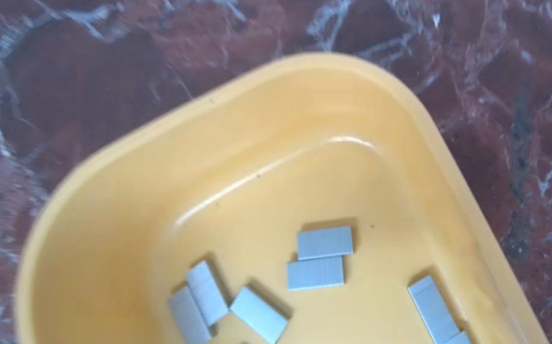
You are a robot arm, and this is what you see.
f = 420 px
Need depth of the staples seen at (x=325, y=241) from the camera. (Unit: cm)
~20.6 centimeters
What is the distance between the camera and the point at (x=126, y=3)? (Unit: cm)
~27.6 centimeters
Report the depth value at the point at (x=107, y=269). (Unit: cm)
~21.5 centimeters
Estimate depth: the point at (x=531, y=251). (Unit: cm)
~18.1 centimeters
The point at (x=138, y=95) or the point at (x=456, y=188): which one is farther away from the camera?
the point at (x=138, y=95)
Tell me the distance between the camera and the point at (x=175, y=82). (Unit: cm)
~25.7 centimeters
